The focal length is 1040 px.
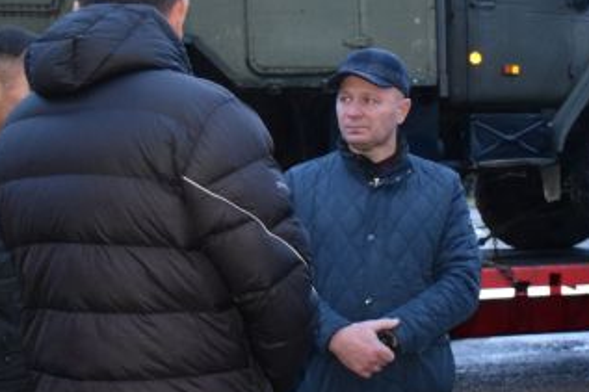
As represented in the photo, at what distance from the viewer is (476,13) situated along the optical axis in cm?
689

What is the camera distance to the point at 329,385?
276 centimetres

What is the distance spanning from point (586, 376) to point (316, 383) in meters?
4.64

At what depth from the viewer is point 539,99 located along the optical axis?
7018mm

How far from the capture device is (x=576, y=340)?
8566 mm

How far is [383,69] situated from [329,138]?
386cm

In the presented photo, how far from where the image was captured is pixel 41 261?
6.05ft

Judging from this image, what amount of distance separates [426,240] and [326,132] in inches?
157

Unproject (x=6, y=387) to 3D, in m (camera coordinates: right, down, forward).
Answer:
(-0.66, 0.44, 2.45)

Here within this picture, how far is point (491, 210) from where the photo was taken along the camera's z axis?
25.9 ft

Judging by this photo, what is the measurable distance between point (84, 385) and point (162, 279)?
232mm

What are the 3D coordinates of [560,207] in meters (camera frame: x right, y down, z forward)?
(1.97, 0.08, 7.58)

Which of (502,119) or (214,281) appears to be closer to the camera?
(214,281)

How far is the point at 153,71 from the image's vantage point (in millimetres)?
1821

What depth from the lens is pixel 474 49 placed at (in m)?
6.87

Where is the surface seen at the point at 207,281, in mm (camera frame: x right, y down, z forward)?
(-147, 145, 1774)

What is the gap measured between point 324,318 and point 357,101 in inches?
24.5

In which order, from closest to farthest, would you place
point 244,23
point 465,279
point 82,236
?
1. point 82,236
2. point 465,279
3. point 244,23

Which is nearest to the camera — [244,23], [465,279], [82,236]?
[82,236]

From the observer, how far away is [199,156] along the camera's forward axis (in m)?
1.74

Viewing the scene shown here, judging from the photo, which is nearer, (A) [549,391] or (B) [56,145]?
(B) [56,145]

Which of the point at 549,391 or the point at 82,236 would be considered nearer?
the point at 82,236

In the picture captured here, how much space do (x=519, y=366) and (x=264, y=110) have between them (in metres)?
2.63
